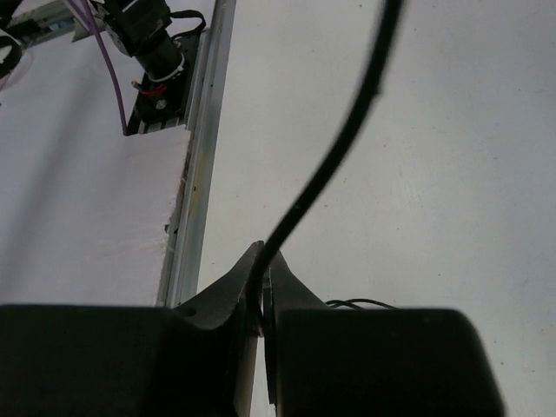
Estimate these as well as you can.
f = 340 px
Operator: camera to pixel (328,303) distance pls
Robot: I'd estimate 28.8 cm.
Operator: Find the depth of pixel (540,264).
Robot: Its depth is about 25.2 cm.
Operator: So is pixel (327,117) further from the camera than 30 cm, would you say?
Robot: yes
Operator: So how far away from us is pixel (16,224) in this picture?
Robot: Somewhere near 49.2 cm.
